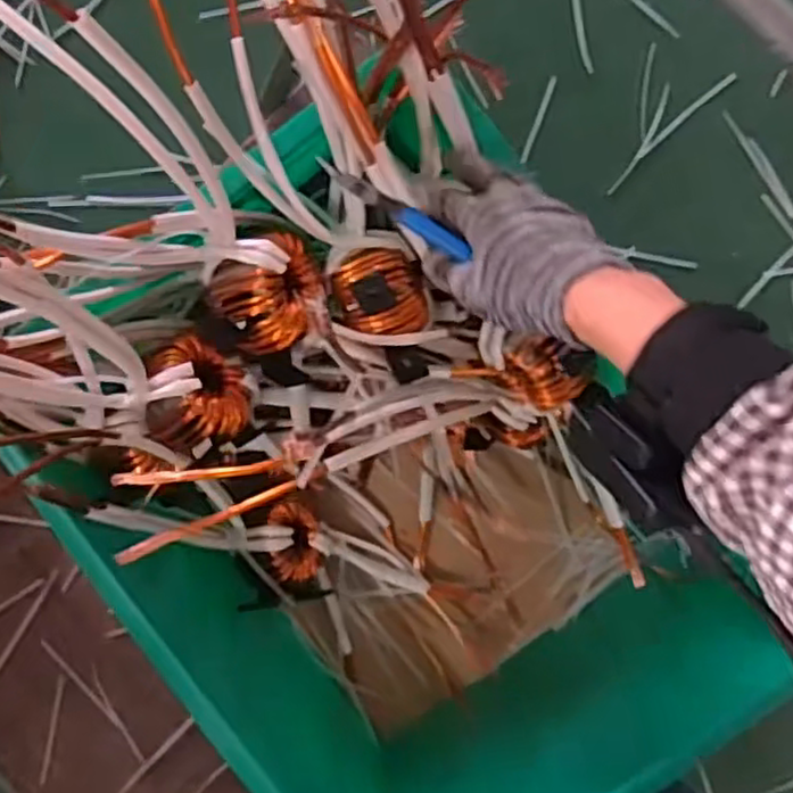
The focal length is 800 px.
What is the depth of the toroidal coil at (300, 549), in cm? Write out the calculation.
Edges: (291, 498), (297, 585)
True size ~ 8.0 cm
Size in pixels = sqrt((297 - 291)**2 + (585 - 498)**2) = 87 px
Distance = focal length * true size / size in pixels = 800 * 8.0 / 87 = 73.6 cm
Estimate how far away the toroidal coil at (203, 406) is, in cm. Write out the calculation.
Edges: (190, 332), (190, 451)
True size ~ 9.0 cm
Size in pixels = 451 - 332 = 119 px
Distance = focal length * true size / size in pixels = 800 * 9.0 / 119 = 60.5 cm
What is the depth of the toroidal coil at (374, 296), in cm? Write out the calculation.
Edges: (329, 293), (428, 294)
True size ~ 7.2 cm
Size in pixels = sqrt((428 - 329)**2 + (294 - 293)**2) = 99 px
Distance = focal length * true size / size in pixels = 800 * 7.2 / 99 = 58.2 cm
